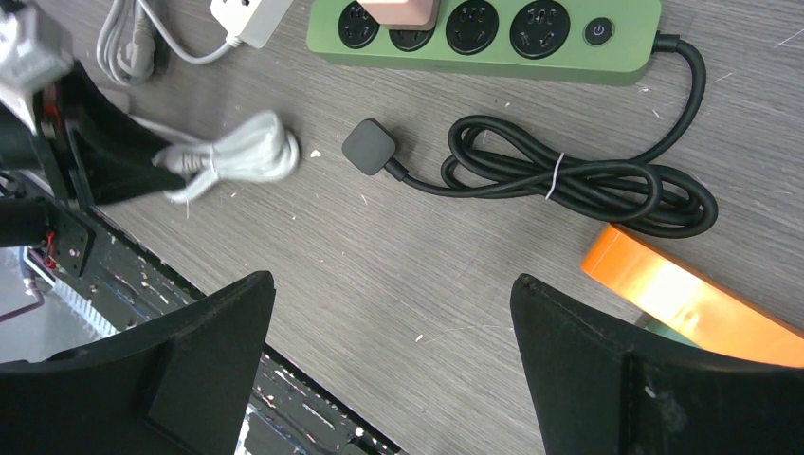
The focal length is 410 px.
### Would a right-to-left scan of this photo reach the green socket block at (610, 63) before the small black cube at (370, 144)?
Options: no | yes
yes

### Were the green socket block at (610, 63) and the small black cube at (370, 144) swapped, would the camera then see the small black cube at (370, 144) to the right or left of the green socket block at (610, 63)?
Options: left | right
right

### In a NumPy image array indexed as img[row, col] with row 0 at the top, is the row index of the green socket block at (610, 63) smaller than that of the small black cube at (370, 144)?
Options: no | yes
yes

